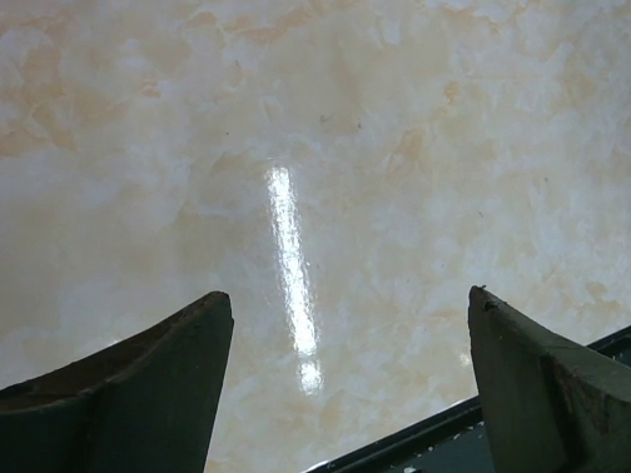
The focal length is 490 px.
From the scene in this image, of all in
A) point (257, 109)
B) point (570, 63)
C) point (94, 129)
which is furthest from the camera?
point (570, 63)

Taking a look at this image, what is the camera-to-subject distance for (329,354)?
283mm

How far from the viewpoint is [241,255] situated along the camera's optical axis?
0.842 feet

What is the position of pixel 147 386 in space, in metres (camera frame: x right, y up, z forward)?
(-0.031, -0.027, 0.091)

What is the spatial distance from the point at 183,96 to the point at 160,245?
7.3 centimetres

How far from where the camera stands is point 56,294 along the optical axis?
0.221 meters

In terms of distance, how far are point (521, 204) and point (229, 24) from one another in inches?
9.08

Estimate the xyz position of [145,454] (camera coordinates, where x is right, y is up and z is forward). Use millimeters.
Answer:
(-31, -40, 90)

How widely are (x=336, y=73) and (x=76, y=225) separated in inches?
6.14

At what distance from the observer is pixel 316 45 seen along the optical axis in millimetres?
270

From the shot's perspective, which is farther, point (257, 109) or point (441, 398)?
point (441, 398)

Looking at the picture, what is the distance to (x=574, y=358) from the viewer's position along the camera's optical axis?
8.8 centimetres

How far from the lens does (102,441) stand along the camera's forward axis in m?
0.075

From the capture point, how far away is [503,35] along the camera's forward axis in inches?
13.02

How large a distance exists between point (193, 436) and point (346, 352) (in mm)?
179

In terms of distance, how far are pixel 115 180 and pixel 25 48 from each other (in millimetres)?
64

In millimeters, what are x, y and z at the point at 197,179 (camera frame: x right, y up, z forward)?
(-58, 28, 245)

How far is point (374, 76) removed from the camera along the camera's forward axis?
0.287 meters

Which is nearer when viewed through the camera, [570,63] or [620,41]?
[570,63]

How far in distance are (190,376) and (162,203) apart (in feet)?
0.461

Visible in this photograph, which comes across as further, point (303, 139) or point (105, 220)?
point (303, 139)

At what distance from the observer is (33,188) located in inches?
8.49

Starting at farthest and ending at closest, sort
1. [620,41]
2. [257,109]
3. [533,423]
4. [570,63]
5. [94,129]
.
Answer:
[620,41], [570,63], [257,109], [94,129], [533,423]
